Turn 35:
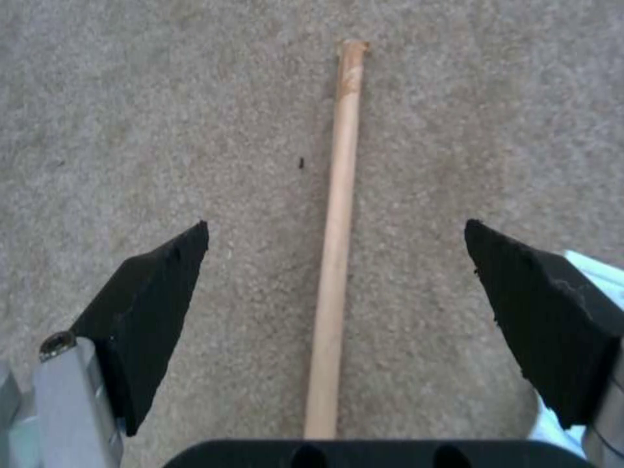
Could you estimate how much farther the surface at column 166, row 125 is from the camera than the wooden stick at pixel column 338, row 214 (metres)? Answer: 0.046
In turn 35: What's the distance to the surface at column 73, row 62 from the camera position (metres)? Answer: 0.246
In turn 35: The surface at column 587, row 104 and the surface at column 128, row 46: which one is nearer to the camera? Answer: surface at column 587, row 104
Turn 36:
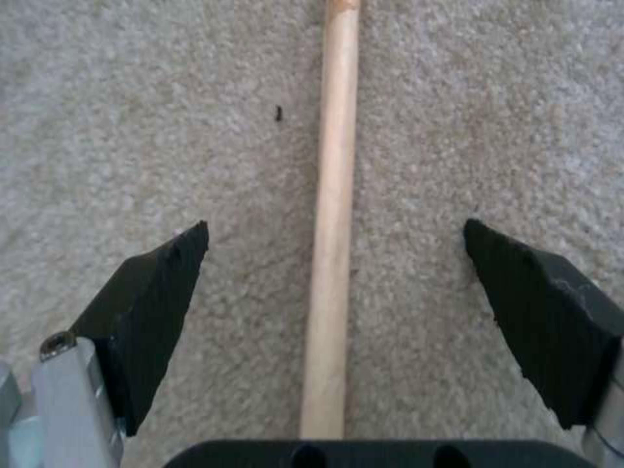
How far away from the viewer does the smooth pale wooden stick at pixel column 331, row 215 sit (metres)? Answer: 0.116
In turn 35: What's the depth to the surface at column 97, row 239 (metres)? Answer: 0.199
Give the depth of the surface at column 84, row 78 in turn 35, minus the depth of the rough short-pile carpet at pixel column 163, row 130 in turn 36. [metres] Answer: 0.099
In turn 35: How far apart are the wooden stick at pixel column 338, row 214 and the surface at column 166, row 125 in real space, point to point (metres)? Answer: 0.132
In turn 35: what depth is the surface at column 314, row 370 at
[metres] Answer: 0.153
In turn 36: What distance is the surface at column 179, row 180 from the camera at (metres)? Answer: 0.134
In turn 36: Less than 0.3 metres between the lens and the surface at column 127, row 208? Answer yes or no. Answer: Yes
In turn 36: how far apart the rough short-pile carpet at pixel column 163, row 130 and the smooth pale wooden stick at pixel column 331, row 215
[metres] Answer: 0.083
